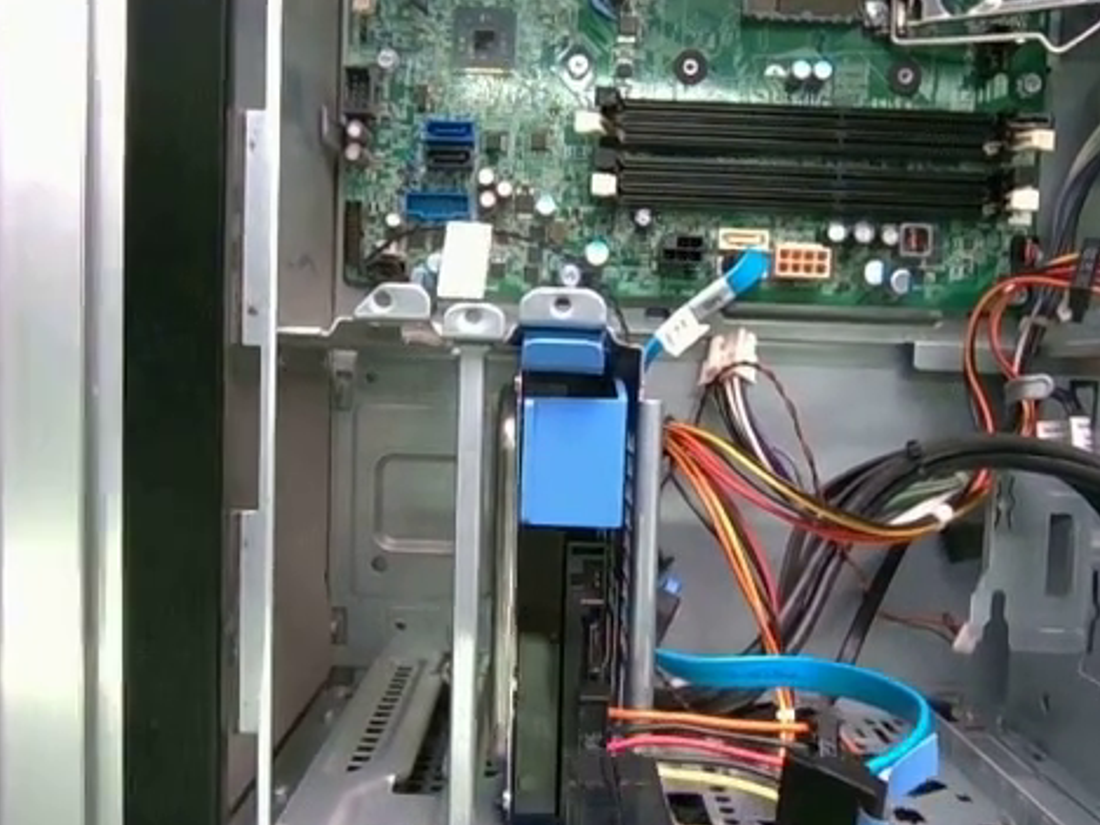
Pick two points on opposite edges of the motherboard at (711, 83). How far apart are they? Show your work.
True size ≈ 24.4 cm
Opposite edges: (344, 83), (1044, 83)
Apparent size = 1044 - 344 = 700 px
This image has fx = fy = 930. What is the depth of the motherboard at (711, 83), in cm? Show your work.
Depth = focal length * true size / apparent size = 930 * 24.4 / 700 = 32.4 cm
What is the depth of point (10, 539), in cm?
35.1
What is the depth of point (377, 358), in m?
0.344
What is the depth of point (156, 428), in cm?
17.4
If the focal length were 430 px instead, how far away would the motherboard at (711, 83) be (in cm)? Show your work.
Depth = focal length * true size / apparent size = 430 * 24.4 / 700 = 15.0 cm
